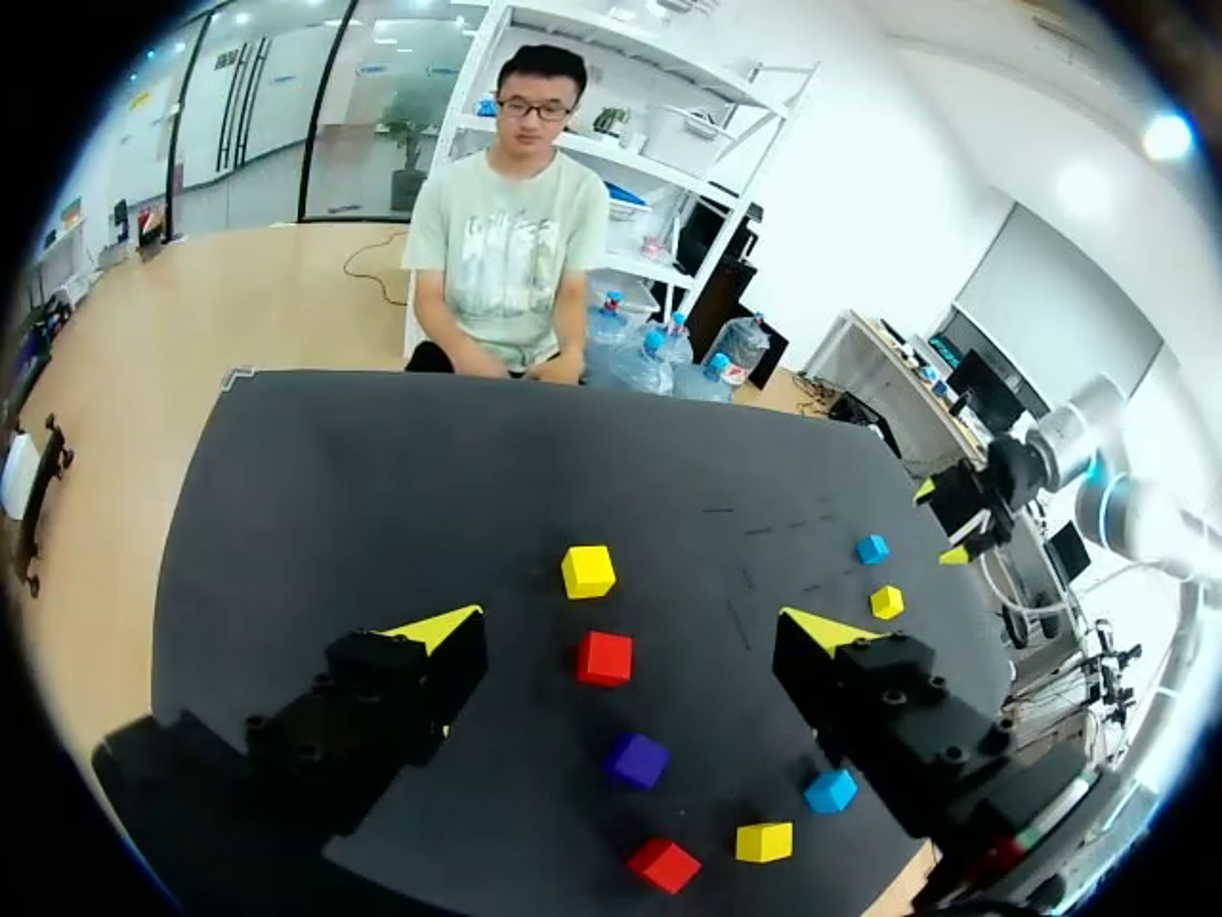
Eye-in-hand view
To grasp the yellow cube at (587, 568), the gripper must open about 0.037 metres.
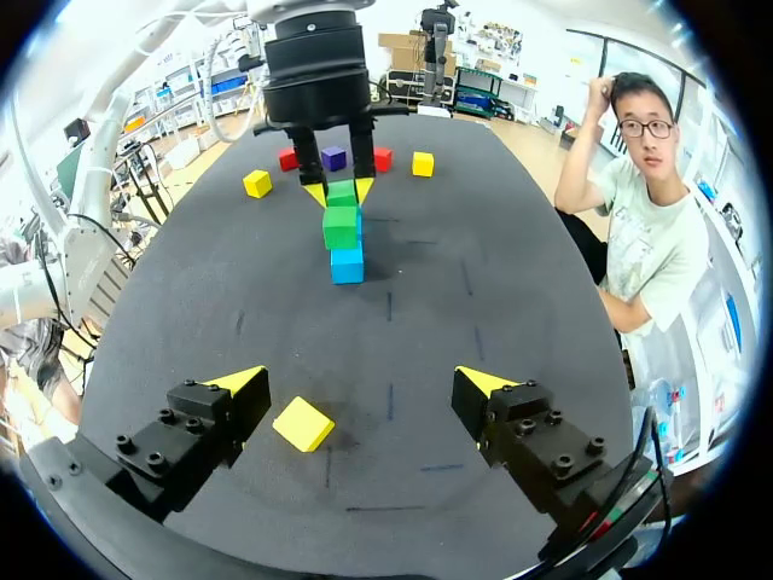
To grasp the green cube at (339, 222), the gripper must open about 0.030 metres.
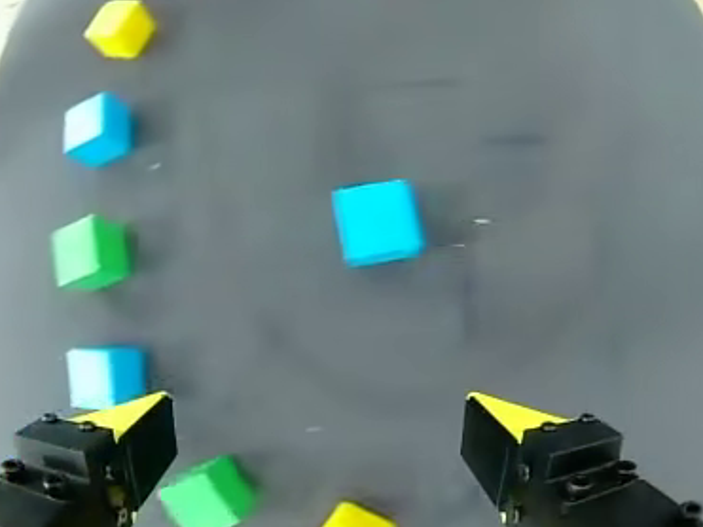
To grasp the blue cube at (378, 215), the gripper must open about 0.033 metres.
